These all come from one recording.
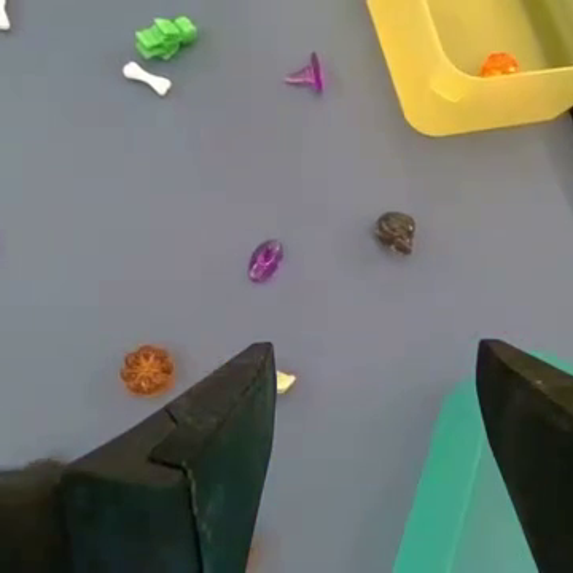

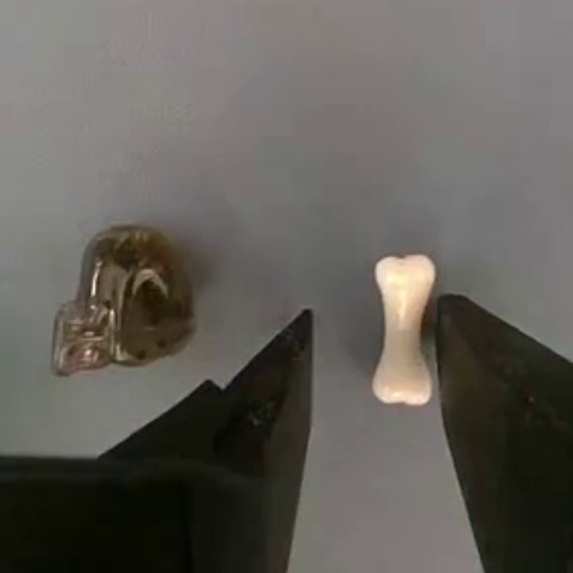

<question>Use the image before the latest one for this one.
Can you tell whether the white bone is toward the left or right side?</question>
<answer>left</answer>
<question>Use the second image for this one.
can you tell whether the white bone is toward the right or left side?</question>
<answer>right</answer>
